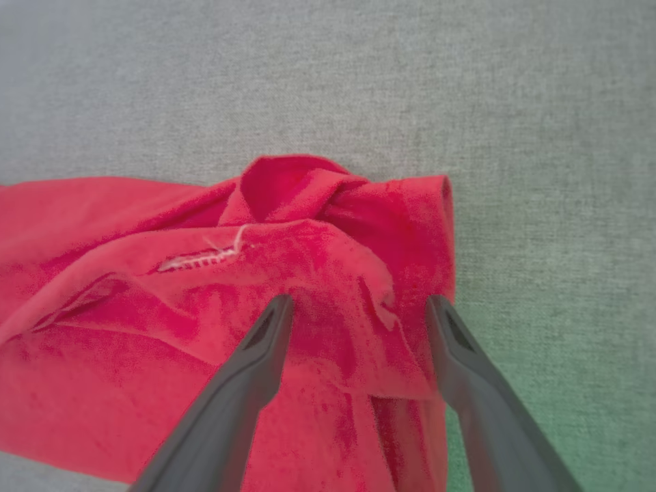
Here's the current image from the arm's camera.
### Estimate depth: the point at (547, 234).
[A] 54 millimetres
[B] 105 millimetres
[B]

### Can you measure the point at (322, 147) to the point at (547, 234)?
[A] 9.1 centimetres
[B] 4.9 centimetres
[A]

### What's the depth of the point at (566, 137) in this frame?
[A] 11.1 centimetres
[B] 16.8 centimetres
[A]

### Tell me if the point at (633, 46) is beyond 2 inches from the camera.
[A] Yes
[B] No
[A]

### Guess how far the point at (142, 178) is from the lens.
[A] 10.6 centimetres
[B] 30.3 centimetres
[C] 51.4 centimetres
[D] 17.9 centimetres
[D]

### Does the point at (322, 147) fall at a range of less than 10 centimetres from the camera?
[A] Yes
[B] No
[B]

